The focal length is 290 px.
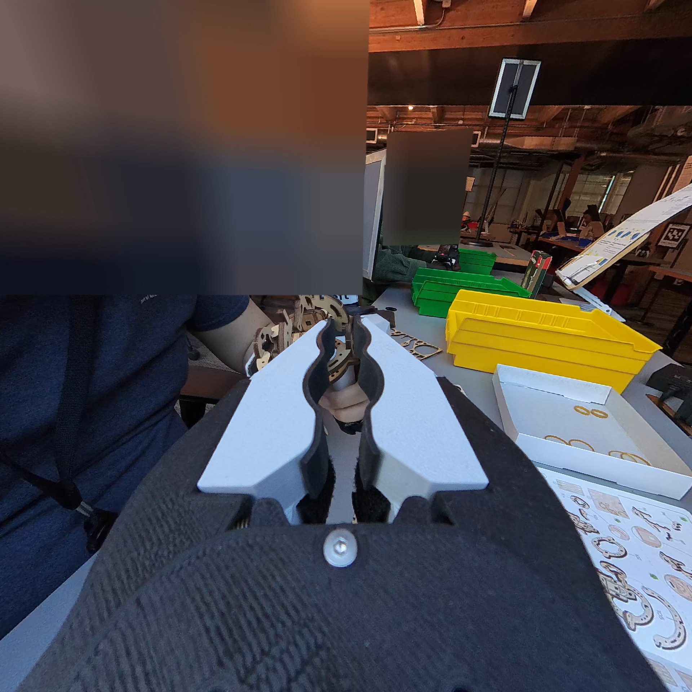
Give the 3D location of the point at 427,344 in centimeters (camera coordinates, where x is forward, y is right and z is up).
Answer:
(62.4, 17.5, 0.4)

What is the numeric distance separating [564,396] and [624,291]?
16.499 feet

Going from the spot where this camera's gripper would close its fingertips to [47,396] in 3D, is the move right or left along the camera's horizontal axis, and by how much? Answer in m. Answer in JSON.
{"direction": "left", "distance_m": 0.227}

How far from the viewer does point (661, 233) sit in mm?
3872

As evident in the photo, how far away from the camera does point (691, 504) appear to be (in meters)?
0.308

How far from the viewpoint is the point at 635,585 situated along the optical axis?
0.226 meters

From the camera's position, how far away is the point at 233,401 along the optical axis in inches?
3.37

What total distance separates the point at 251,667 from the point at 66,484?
0.942ft

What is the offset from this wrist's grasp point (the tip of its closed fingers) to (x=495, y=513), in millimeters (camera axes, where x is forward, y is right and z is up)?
(-94, 32, -47)

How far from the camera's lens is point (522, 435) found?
0.339m

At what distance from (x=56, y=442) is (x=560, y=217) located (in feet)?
21.510

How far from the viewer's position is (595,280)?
3.946 metres

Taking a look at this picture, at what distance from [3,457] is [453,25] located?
226.93 inches

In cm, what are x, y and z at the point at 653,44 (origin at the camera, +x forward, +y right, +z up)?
(331.1, 350.8, 343.4)

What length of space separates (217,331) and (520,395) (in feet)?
1.609

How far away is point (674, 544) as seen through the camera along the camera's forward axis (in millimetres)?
263

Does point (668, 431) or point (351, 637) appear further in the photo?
point (668, 431)

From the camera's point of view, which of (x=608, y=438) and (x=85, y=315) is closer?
(x=85, y=315)

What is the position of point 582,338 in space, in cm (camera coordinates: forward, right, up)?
(45.8, 37.3, 1.2)

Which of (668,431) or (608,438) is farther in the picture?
(668,431)

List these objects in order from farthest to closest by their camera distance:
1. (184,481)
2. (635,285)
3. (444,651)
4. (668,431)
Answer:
1. (635,285)
2. (668,431)
3. (184,481)
4. (444,651)

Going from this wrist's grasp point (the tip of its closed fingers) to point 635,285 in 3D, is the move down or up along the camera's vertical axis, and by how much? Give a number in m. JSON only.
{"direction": "up", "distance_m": 0.835}

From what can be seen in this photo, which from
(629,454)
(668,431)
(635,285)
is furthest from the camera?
(635,285)

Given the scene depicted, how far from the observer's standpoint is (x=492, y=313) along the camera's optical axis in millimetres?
668

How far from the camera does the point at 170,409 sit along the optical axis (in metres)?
0.363

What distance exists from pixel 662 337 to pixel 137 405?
4518mm

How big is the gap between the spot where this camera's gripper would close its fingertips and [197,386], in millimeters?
505
